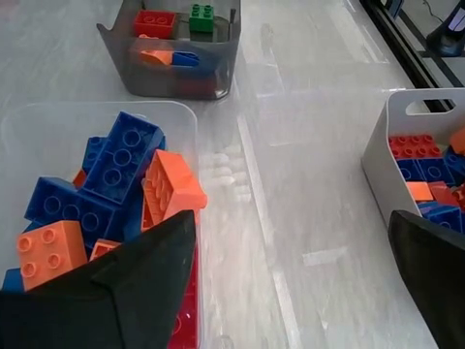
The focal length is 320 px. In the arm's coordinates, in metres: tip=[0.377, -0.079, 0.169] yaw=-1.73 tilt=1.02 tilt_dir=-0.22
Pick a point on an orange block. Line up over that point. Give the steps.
Orange block: pixel (49, 246)
Where the gripper would land: (250, 332)
Gap right in the picture ≈ -0.134 m
Gap up in the picture ≈ 0.032 m
Picture right, in the arm's axes = (cos(yaw), sin(yaw)) = (cos(-1.73), sin(-1.73)) = (-0.159, -0.987)
Picture up, in the arm's axes = (-sin(yaw), cos(yaw)) = (0.987, -0.159)
Move = gap right × picture right + gap up × picture up = -0.134 × (-0.159, -0.987) + 0.032 × (0.987, -0.159) = (0.053, 0.127) m
New position = tip + move = (0.377, -0.079) + (0.053, 0.127) = (0.430, 0.048) m
Distance to move = √(0.053² + 0.127²) = 0.138 m
Lined up before moving (within 0.02 m)? 0.138 ≥ 0.02, so no
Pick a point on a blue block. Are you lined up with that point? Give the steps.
Blue block: pixel (136, 136)
Where the gripper would land: (250, 332)
Gap right in the picture ≈ -0.099 m
Gap up in the picture ≈ 0.119 m
Picture right, in the arm's axes = (cos(yaw), sin(yaw)) = (cos(-1.73), sin(-1.73)) = (-0.159, -0.987)
Picture up, in the arm's axes = (-sin(yaw), cos(yaw)) = (0.987, -0.159)
Move = gap right × picture right + gap up × picture up = -0.099 × (-0.159, -0.987) + 0.119 × (0.987, -0.159) = (0.133, 0.079) m
New position = tip + move = (0.377, -0.079) + (0.133, 0.079) = (0.510, 0.000) m
Distance to move = √(0.133² + 0.079²) = 0.155 m
Lined up (within 0.02 m)? 0.155 ≥ 0.02, so no
